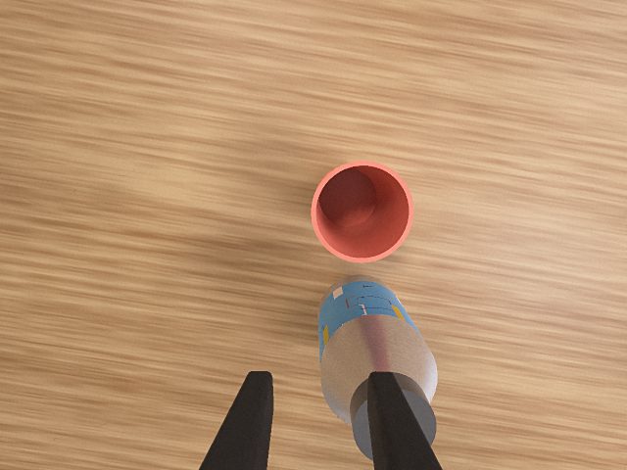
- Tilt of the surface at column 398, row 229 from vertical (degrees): 2
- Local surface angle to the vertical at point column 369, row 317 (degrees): 0
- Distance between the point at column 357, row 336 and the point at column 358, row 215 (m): 0.094
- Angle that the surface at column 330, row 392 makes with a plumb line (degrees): 28
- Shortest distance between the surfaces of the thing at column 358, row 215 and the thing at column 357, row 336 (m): 0.026
